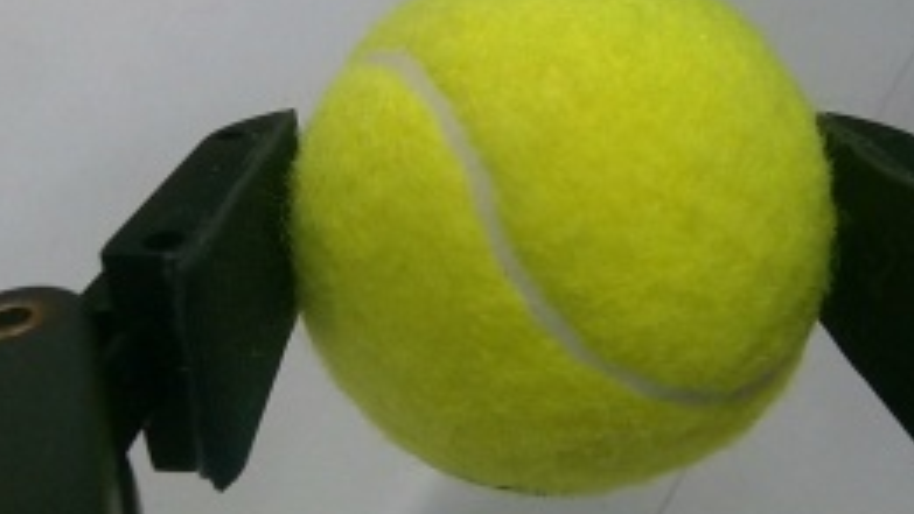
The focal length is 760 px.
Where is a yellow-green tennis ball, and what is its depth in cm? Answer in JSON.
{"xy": [562, 211], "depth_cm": 7.9}
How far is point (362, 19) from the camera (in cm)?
28.1
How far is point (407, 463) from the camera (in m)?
0.193
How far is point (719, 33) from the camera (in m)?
0.089
